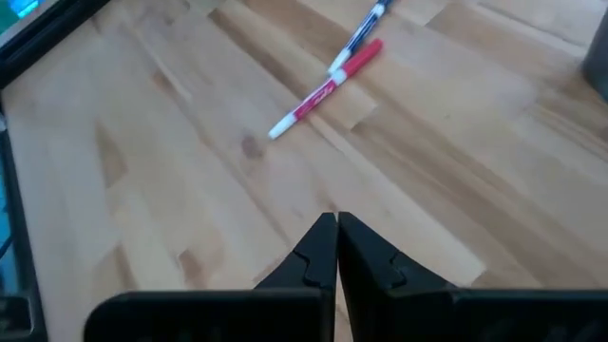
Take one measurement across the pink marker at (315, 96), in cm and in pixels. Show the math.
Actual size ≈ 13.7 cm
Edges: (269, 137), (381, 41)
Apparent size = sqrt((381 - 269)^2 + (137 - 41)^2) = 148 px
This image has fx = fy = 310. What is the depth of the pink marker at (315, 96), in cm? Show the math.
Distance from the camera = focal length * actual size / apparent size = 310 * 13.7 / 148 = 28.7 cm
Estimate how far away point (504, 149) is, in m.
0.220
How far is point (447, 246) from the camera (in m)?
0.207
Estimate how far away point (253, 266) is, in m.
0.244
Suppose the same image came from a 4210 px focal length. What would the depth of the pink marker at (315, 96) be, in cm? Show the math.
Distance from the camera = focal length * actual size / apparent size = 4210 * 13.7 / 148 = 389.7 cm
